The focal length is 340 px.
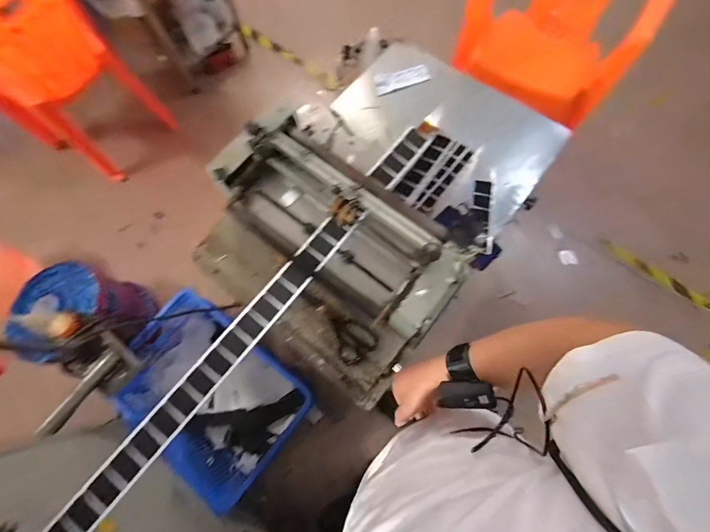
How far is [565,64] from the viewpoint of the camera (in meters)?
1.19

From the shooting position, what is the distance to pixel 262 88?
1.82 m

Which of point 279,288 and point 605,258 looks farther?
point 605,258

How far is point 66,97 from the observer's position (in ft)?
4.10

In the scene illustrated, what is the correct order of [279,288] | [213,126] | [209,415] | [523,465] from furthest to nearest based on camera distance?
[213,126] → [209,415] → [279,288] → [523,465]

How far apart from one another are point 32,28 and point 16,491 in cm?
132.1

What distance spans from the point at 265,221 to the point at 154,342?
788 mm

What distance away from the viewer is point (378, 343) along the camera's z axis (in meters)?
0.70

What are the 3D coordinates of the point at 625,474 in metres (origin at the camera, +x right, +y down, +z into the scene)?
(0.153, 0.118, 0.193)

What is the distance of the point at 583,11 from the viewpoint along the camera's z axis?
4.035 feet

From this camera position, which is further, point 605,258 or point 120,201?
point 120,201

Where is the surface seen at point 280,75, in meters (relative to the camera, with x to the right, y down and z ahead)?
(-0.390, -0.999, 1.778)

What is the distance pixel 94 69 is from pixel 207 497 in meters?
1.53

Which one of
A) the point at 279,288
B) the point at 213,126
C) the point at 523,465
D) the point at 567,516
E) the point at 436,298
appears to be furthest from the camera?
the point at 213,126

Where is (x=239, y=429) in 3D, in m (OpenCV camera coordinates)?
(-0.424, 0.599, 1.243)

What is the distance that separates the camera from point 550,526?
7.83 inches

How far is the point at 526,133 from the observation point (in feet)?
2.75

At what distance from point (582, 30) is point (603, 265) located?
2.904 feet

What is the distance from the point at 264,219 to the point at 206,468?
89.8 cm

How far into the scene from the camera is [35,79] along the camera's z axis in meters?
1.17

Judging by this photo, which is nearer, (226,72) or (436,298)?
(436,298)

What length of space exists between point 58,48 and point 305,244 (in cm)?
124.7

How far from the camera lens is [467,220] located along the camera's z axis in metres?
0.82
